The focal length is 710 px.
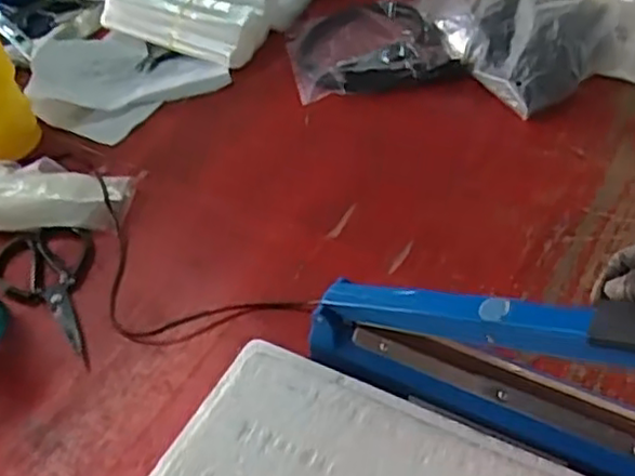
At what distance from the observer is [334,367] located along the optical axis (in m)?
0.675

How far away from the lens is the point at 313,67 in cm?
108.5

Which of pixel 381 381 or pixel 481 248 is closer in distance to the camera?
pixel 381 381

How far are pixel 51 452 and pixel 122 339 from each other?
0.133 m

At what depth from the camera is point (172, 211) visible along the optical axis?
3.088 feet

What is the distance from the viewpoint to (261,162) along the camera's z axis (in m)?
0.973

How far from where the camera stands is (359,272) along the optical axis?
819 mm

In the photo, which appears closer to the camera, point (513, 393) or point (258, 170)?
point (513, 393)

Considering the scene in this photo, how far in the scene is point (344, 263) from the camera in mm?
827

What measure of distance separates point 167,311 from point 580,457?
0.477 meters

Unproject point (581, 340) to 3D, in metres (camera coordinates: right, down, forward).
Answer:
(0.194, 0.076, 0.502)

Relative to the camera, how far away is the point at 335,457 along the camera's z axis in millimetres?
605

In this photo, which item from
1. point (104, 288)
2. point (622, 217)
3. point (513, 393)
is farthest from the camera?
point (104, 288)

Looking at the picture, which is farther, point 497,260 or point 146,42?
point 146,42

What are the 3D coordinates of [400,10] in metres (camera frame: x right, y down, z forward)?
(0.138, -0.375, 1.155)

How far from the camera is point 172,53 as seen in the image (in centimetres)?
117.5

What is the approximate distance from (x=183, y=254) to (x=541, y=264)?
0.426 metres

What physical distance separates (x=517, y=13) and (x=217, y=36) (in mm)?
467

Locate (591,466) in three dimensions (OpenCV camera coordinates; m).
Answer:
(0.226, 0.190, 0.563)

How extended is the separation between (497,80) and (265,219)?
15.02 inches

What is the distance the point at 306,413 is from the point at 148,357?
22.9 centimetres

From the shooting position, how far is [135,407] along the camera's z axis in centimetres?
75.4

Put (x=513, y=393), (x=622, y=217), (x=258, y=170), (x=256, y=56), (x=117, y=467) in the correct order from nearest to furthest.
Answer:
1. (x=513, y=393)
2. (x=117, y=467)
3. (x=622, y=217)
4. (x=258, y=170)
5. (x=256, y=56)
